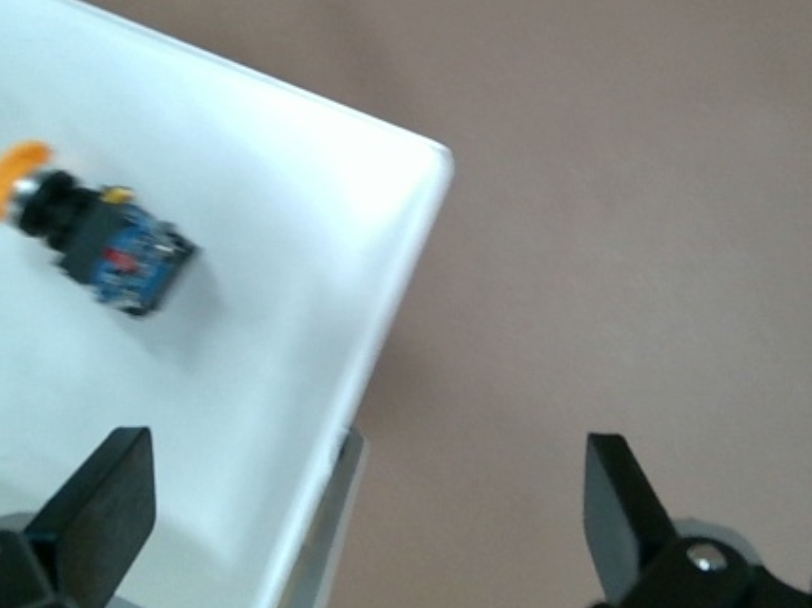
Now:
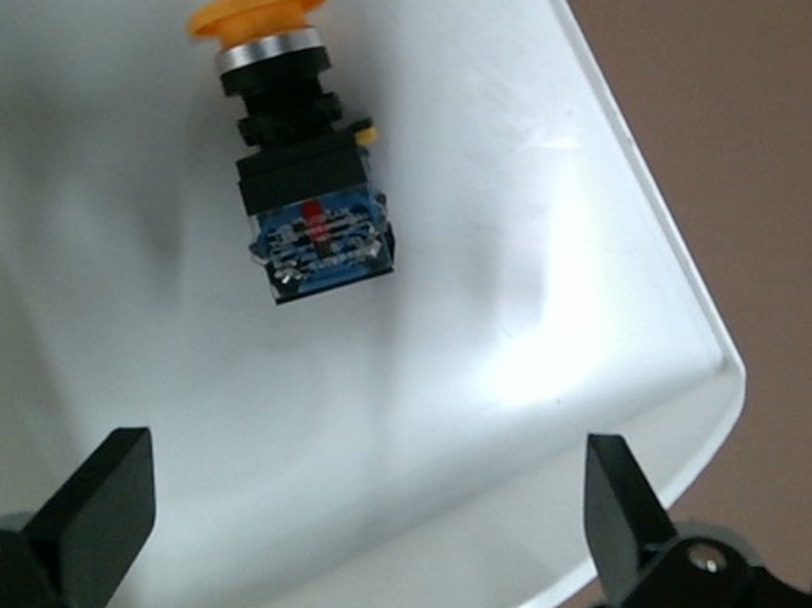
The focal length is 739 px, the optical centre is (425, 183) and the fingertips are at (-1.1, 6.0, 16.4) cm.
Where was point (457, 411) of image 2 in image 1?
[312, 305]
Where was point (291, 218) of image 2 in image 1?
[105, 269]
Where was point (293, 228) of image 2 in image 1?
[111, 273]
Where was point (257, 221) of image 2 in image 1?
[90, 285]
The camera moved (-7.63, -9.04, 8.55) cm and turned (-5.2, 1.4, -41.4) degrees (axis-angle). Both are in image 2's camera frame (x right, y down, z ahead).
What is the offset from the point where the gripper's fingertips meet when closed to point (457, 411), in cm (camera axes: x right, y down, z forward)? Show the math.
In image 1: (312, 305)
Lens distortion: small
Corrected for the turn = (312, 305) rotated by (5.2, -1.4, 41.4) degrees = (266, 132)
Shift in y = 132 − 411 = -279 px
Pixels from centre = 132 − 183 = -51 px
Depth = (focal length × move down − pixels from centre × move ahead) ÷ shift = (739 × (-9.04) − (-51) × 8.55) ÷ (-279) = (-6680.56 − (-436.05)) ÷ (-279) = -6244.51 ÷ (-279) = 22.4 cm
Right of the camera = (x − centre x) × depth ÷ focal length = (457 − 425) × 22.4 ÷ 739 = 1.0 cm
Down from the camera = (y − centre y) × depth ÷ focal length = (411 − 183) × 22.4 ÷ 739 = 6.9 cm
From the fingertips = (right, down, depth) − fingertips = (1.0, 6.9, 22.4) − (-1.1, 6.0, 16.4) = (2.1, 0.9, 6.0) cm
Is that point where the fingertips would close? no
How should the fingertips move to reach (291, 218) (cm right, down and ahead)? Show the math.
In image 1: (105, 269)
Lens distortion: small
Corrected for the turn = (105, 269) rotated by (5.2, -1.4, 41.4) degrees = (129, -35)
Shift in y = -35 − 218 = -253 px
Pixels from centre = -35 − 183 = -218 px
Depth = (focal length × move down − pixels from centre × move ahead) ÷ shift = (739 × (-9.04) − (-218) × 8.55) ÷ (-253) = (-6680.56 − (-1863.9)) ÷ (-253) = -4816.66 ÷ (-253) = 19.0 cm
Right of the camera = (x − centre x) × depth ÷ focal length = (291 − 425) × 19.0 ÷ 739 = -3.4 cm
Down from the camera = (y − centre y) × depth ÷ focal length = (218 − 183) × 19.0 ÷ 739 = 0.9 cm
From the fingertips = (right, down, depth) − fingertips = (-3.4, 0.9, 19.0) − (-1.1, 6.0, 16.4) = (-2.3, -5.1, 2.6) cm
Is that point where the fingertips would close? no
